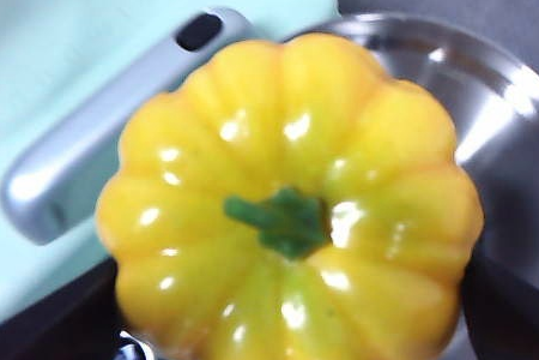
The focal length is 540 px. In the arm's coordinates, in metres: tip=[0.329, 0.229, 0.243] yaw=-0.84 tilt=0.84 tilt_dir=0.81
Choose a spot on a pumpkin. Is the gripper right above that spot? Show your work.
Pumpkin: pixel (289, 220)
Spot straight below the gripper: (297, 269)
Error right in the picture ~ 0.001 m
Error up in the picture ~ 0.002 m
Picture right, in the arm's axes = (cos(yaw), sin(yaw)) = (cos(-0.84), sin(-0.84)) = (0.667, -0.745)
Picture up, in the arm's axes = (-sin(yaw), cos(yaw)) = (0.745, 0.667)
Move = error right * picture right + error up * picture up = 0.001 * (0.667, -0.745) + 0.002 * (0.745, 0.667) = (0.002, 0.001) m
New position = tip + move = (0.329, 0.229) + (0.002, 0.001) = (0.331, 0.230) m
Distance to move = sqrt(0.002**2 + 0.001**2) = 0.002 m
Lined up (within 0.02 m)? 0.002 < 0.02, so yes
